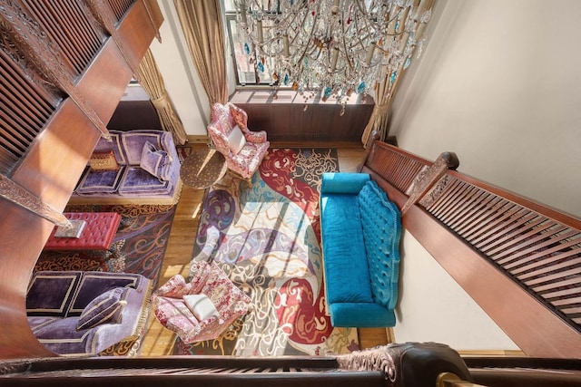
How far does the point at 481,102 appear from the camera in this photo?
229 cm

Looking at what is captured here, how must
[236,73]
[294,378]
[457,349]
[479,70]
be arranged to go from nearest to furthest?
[294,378]
[457,349]
[479,70]
[236,73]

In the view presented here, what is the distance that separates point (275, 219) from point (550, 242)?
8.97ft

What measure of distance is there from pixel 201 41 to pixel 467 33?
2916mm

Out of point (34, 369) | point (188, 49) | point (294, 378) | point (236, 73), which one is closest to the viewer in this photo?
point (294, 378)

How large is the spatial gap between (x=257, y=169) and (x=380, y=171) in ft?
6.35

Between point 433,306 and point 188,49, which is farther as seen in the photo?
point 188,49

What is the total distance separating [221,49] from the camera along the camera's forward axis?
3.16 metres

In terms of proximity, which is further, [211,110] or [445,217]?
[211,110]

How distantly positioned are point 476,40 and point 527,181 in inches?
57.4

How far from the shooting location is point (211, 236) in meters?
3.31

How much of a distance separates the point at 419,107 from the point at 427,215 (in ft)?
6.63

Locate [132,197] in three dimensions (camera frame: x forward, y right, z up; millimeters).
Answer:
(3365, -2139, -49)

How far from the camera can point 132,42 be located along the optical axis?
2.38 m

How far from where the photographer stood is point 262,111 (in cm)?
383

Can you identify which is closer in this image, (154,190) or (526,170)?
(526,170)

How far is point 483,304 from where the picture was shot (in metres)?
1.43

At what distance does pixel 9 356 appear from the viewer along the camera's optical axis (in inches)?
50.0

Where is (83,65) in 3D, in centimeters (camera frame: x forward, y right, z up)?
(186, -155, 96)

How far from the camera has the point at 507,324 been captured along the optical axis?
130 centimetres

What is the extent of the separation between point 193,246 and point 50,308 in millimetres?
1423

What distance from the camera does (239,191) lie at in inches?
148

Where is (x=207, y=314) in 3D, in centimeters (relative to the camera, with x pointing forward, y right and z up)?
(239, -80, -116)
